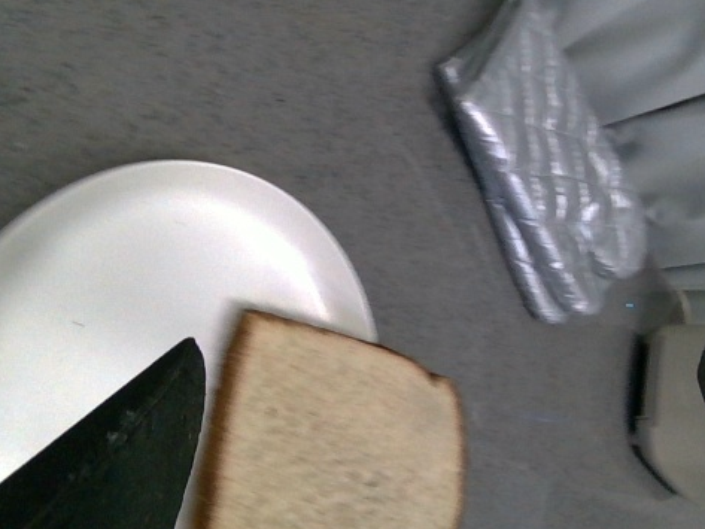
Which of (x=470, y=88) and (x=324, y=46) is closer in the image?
(x=324, y=46)

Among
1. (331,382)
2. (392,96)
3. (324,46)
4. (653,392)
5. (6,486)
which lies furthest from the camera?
(653,392)

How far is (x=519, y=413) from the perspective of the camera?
428 millimetres

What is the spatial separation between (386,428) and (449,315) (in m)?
0.120

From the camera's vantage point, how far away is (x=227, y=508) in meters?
0.221

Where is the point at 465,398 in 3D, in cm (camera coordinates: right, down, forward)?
(7.3, 8.6, 38.2)

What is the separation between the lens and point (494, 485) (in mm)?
395

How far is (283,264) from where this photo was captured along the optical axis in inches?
10.79

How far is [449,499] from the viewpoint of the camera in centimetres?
29.0

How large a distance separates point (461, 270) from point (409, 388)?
0.127 m

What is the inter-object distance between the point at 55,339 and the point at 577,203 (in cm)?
36.6

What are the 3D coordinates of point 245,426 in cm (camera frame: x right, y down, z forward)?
(-4.1, 6.2, 23.2)

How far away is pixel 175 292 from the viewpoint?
0.779 ft

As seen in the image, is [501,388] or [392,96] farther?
[501,388]

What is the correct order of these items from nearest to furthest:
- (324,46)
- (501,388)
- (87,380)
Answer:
(87,380)
(324,46)
(501,388)

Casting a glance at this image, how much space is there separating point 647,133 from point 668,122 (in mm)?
21

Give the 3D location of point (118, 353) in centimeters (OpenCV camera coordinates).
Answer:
(-8.4, 3.2, 22.0)

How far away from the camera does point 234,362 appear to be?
0.238 metres

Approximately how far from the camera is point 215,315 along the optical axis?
249 millimetres

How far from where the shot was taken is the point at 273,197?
260mm

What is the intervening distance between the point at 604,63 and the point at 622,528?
0.423m

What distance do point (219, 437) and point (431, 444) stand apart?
110 mm

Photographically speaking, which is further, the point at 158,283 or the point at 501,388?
the point at 501,388
